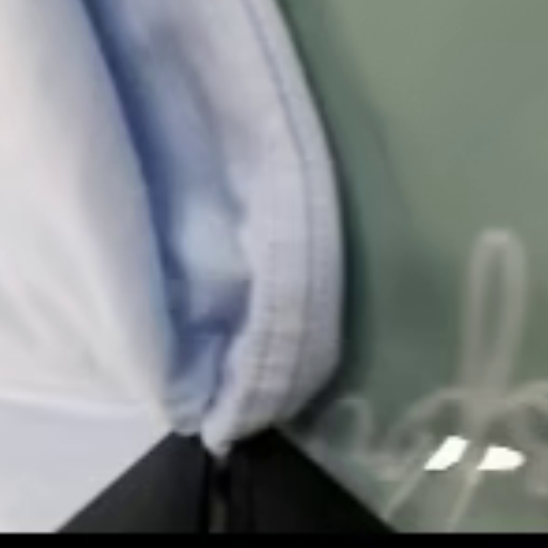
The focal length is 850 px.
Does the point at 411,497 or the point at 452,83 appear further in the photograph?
the point at 411,497

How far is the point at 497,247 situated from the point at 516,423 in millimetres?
31

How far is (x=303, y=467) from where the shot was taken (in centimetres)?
16.1

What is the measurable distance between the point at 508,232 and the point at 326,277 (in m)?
0.03

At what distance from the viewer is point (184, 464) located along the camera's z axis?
0.16 meters

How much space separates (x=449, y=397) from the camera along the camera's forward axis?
14.3cm

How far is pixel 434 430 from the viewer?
5.82 inches

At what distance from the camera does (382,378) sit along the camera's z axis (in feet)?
0.49

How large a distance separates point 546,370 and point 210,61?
0.07 meters

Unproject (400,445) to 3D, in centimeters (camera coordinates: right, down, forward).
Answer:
(2.2, 3.0, 15.4)

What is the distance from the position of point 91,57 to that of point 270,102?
3.6 centimetres

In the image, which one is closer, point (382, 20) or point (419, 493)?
point (382, 20)

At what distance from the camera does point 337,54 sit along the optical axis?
0.405 feet

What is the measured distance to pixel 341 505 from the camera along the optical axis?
142 millimetres

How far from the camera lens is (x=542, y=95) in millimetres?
110

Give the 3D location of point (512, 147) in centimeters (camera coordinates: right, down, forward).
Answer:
(3.1, -1.7, 11.6)

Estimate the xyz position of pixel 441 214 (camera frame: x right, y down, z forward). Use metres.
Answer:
(0.024, -0.009, 0.127)

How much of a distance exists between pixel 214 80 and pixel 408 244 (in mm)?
40

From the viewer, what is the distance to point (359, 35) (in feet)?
0.39

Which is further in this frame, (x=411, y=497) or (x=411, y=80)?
(x=411, y=497)

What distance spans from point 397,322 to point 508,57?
0.05m
